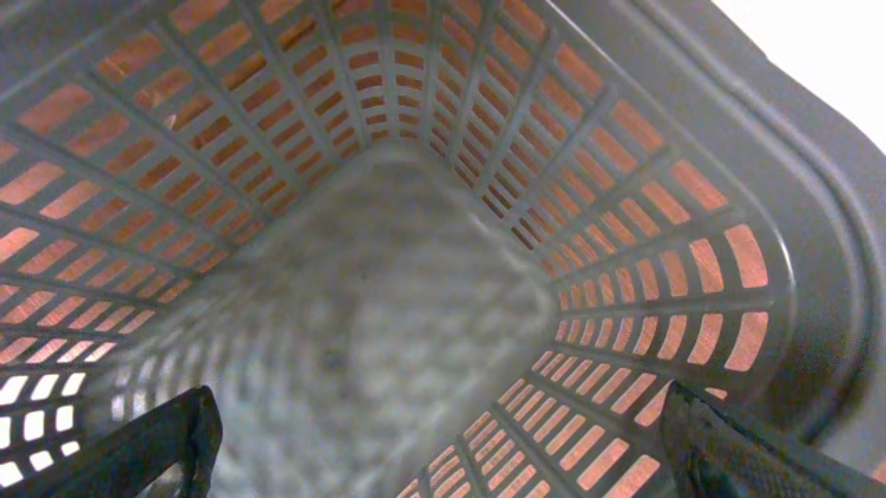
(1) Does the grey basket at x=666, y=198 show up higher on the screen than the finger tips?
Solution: yes
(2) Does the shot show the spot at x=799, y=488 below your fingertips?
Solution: yes
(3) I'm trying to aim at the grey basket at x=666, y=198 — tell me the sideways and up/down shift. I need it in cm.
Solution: 10.1 centimetres right, 0.4 centimetres up
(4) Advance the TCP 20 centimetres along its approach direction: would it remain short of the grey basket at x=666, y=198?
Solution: no
